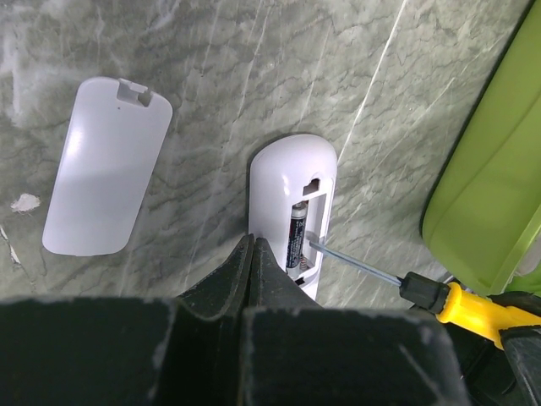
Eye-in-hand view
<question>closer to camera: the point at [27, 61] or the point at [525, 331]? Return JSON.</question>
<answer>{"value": "point at [27, 61]"}</answer>
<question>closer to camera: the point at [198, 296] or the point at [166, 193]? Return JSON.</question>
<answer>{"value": "point at [198, 296]"}</answer>
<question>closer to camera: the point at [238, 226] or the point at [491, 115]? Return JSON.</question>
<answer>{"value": "point at [238, 226]"}</answer>
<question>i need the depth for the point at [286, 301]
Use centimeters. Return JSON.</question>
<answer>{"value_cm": 7.9}</answer>
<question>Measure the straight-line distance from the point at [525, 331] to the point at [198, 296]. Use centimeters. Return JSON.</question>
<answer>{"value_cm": 13.3}</answer>
